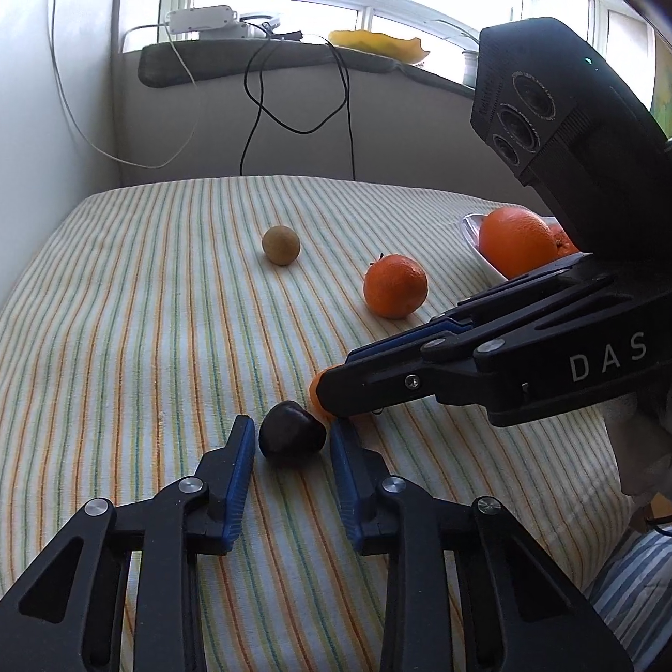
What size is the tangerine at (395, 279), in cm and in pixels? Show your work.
True size ≈ 3.6 cm
Edges: (395, 254), (395, 319)
Apparent size = 319 - 254 = 65 px
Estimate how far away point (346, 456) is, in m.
0.092
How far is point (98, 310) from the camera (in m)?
0.157
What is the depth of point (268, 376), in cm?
13.8
